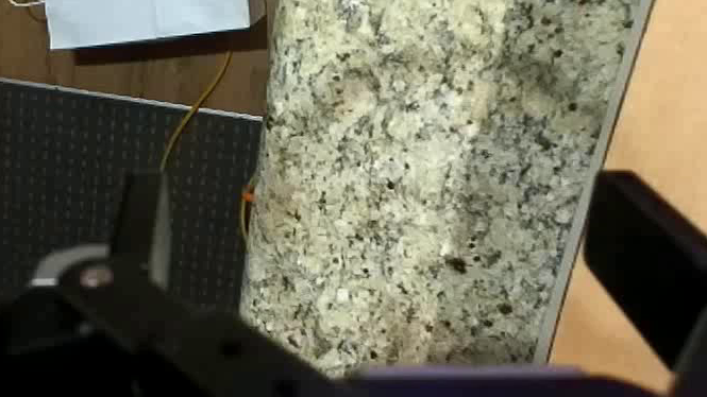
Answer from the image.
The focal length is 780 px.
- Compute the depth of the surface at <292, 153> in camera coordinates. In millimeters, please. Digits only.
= 480
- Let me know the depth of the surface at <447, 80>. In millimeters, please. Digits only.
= 463
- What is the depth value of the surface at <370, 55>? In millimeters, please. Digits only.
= 458
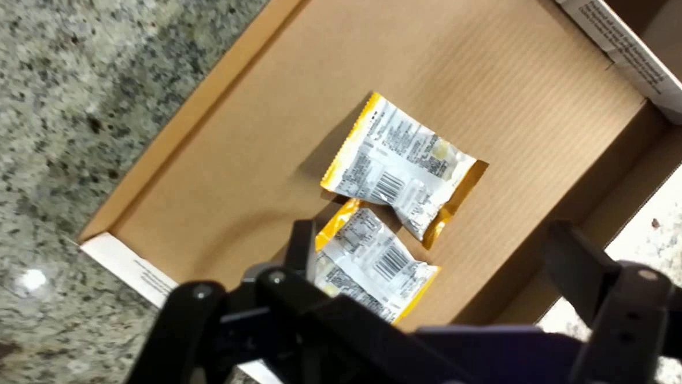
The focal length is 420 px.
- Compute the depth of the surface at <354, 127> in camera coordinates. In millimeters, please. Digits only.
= 359
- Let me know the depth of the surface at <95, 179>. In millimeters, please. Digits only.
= 359
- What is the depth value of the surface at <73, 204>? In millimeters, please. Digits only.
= 361
